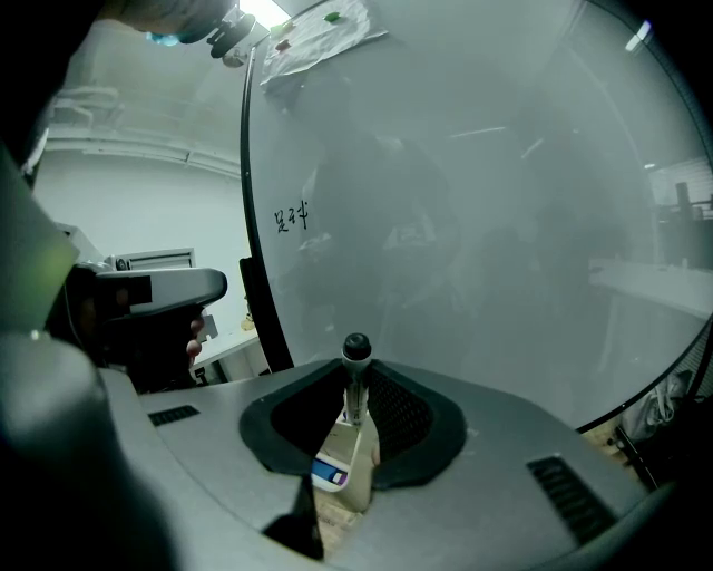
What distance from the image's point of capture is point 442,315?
0.424ft

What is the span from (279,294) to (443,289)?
0.578 feet

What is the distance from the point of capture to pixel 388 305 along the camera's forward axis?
145 mm

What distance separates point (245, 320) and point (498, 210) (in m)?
2.071

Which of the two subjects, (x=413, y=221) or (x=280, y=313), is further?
(x=280, y=313)

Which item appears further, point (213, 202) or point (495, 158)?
point (213, 202)

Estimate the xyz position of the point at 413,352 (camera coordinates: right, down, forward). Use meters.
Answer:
(0.052, 0.065, 0.143)

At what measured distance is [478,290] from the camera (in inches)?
4.57

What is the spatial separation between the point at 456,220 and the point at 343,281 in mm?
109

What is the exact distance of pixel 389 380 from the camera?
8.1cm

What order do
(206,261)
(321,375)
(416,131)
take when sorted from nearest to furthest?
(321,375)
(416,131)
(206,261)

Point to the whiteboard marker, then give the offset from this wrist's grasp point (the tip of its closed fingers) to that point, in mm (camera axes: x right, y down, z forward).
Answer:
(354, 377), offset (6, 7, -10)

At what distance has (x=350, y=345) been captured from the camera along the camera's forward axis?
0.313 feet

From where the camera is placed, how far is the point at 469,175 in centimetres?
10.3

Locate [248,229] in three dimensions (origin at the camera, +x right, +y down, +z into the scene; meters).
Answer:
(-0.142, -0.069, 0.194)

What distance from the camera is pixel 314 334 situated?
0.594ft

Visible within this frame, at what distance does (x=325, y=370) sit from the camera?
0.088 meters

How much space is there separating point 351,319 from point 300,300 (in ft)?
0.206
